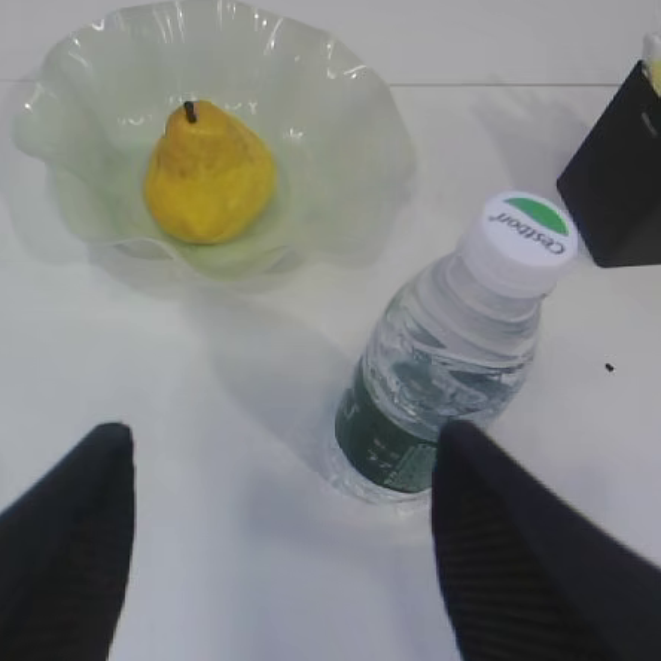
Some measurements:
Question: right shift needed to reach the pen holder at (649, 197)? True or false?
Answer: True.

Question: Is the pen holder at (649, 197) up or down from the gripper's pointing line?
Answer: Shift down.

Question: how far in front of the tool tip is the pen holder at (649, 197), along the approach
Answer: Still 12.0 in.

